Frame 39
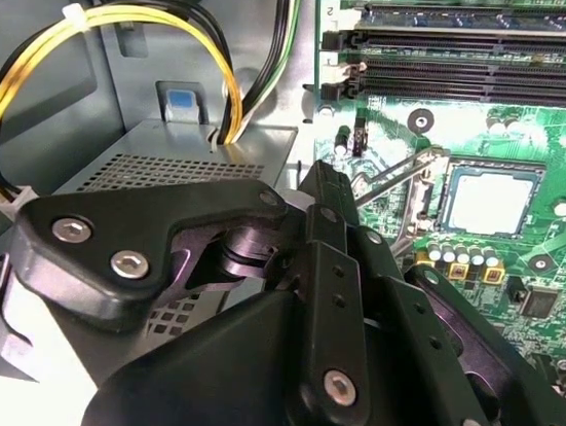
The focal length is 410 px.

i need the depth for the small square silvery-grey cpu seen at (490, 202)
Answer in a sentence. The range from the camera to the small square silvery-grey cpu seen at (490, 202) is 19.3 cm.
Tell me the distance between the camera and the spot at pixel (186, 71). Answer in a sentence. The spot at pixel (186, 71) is at a depth of 20.6 cm.
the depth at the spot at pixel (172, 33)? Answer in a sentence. The distance from the camera to the spot at pixel (172, 33) is 19.6 cm.
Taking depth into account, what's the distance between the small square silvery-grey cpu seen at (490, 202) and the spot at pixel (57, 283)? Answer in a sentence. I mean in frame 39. The distance from the small square silvery-grey cpu seen at (490, 202) to the spot at pixel (57, 283) is 18.7 cm.
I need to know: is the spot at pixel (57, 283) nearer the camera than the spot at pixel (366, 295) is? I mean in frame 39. yep
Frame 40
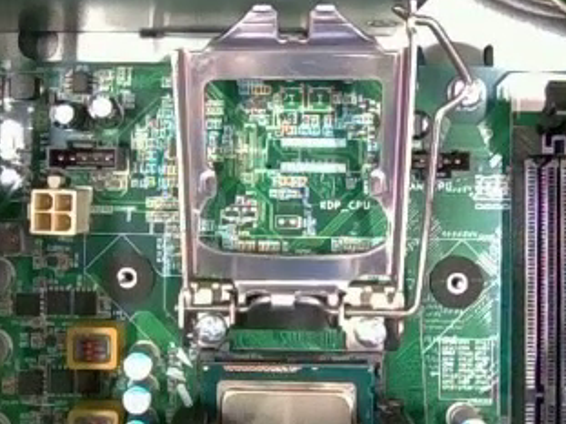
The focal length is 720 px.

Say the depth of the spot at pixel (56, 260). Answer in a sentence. By my estimate, the spot at pixel (56, 260) is 16.5 cm from the camera.
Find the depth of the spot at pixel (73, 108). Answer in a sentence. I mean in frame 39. The spot at pixel (73, 108) sits 19.3 cm from the camera.
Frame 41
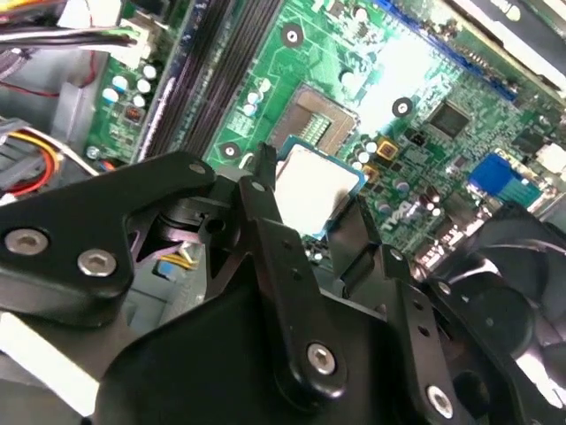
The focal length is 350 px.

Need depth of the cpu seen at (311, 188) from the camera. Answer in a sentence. The photo places the cpu seen at (311, 188) at a depth of 14.6 cm.
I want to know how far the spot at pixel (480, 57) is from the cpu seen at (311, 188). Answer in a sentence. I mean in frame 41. The actual distance between the spot at pixel (480, 57) and the cpu seen at (311, 188) is close to 9.1 cm.
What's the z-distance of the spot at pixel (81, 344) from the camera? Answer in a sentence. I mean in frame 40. The distance between the lens and the spot at pixel (81, 344) is 15.9 cm.
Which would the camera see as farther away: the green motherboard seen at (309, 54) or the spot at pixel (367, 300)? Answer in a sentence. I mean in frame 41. Ranking the green motherboard seen at (309, 54) and the spot at pixel (367, 300) by depth, the farther comes out as the green motherboard seen at (309, 54).
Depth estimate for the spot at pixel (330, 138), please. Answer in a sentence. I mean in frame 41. By my estimate, the spot at pixel (330, 138) is 21.1 cm from the camera.
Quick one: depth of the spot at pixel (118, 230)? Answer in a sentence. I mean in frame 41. Seen from the camera, the spot at pixel (118, 230) lies at a depth of 7.3 cm.
